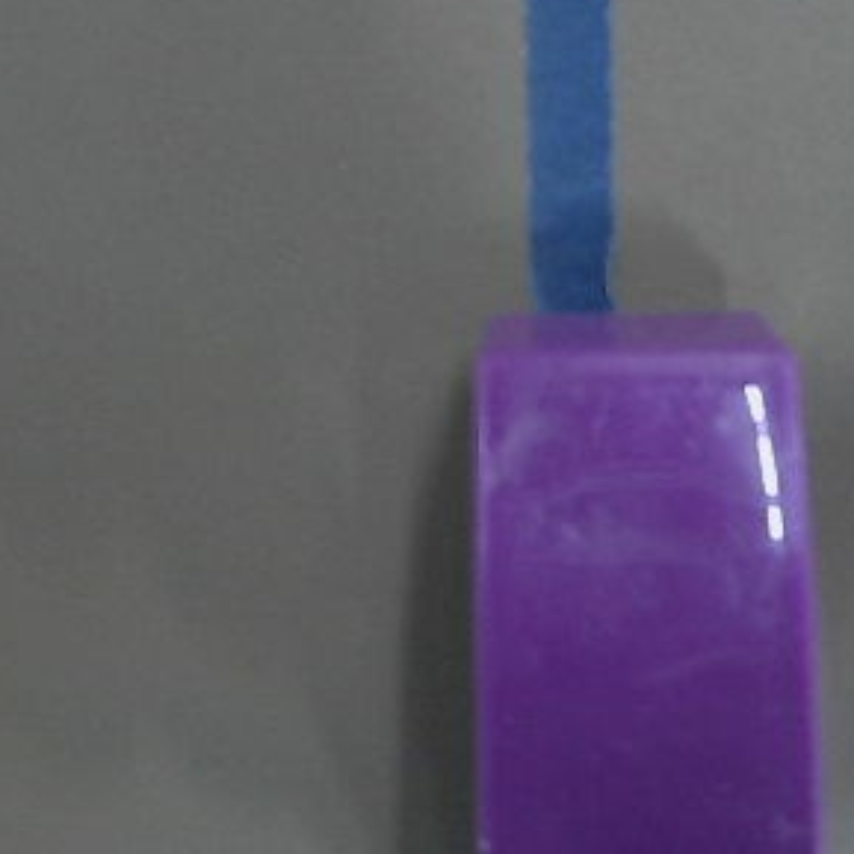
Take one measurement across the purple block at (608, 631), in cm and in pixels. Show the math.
True size ≈ 3.2 cm
Opposite edges: (477, 633), (814, 630)
Size in pixels = √((814 − 477)² + (633 − 630)²) = 337 px
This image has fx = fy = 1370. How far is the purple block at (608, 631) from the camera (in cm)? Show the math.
Distance from the camera = focal length × true size ÷ size in pixels = 1370 × 3.2 ÷ 337 = 13.0 cm
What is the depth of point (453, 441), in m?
0.164
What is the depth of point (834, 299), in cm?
16.0
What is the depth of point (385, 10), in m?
0.161
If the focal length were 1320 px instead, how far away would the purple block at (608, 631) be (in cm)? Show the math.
Distance from the camera = focal length × true size ÷ size in pixels = 1320 × 3.2 ÷ 337 = 12.5 cm
